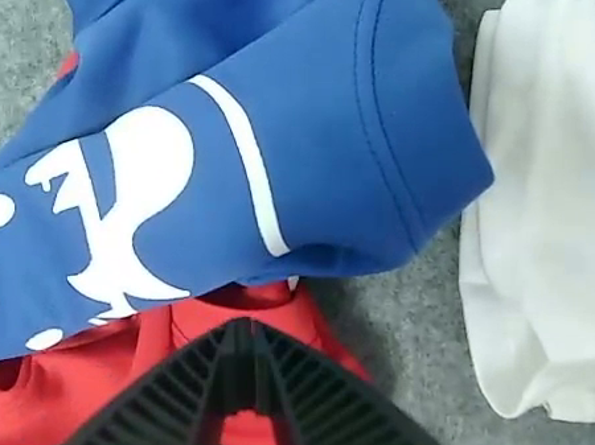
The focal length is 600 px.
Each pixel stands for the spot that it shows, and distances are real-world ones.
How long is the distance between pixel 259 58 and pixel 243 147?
0.027 metres

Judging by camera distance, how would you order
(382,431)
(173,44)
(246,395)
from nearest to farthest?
(382,431)
(246,395)
(173,44)

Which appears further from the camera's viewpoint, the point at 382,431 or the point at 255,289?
the point at 255,289

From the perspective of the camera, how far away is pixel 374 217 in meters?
0.141

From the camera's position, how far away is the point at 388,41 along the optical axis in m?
0.151

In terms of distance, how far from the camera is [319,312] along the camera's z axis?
0.635 ft

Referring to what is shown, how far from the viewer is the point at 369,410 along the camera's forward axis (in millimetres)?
99

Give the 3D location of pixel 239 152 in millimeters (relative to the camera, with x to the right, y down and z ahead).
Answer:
(-15, -18, 151)

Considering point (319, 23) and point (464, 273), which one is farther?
point (464, 273)

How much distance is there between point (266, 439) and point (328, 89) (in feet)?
0.370

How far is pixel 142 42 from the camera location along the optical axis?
178 mm

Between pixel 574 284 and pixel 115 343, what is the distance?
14.0 cm

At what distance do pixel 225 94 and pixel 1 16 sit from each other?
0.114m

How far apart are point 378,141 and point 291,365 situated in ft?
0.186

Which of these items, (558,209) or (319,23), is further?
(558,209)

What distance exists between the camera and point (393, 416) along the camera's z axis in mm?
97

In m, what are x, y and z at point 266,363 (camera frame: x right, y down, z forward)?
(-0.006, 0.028, 0.117)

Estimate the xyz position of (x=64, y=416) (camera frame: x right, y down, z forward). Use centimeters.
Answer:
(-7.0, 5.8, 17.8)

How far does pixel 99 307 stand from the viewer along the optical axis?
0.165 m

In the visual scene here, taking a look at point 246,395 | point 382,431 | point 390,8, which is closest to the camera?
point 382,431

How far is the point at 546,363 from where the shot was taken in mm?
175

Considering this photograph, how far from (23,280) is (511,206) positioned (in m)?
0.147

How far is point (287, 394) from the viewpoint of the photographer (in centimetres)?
10.4
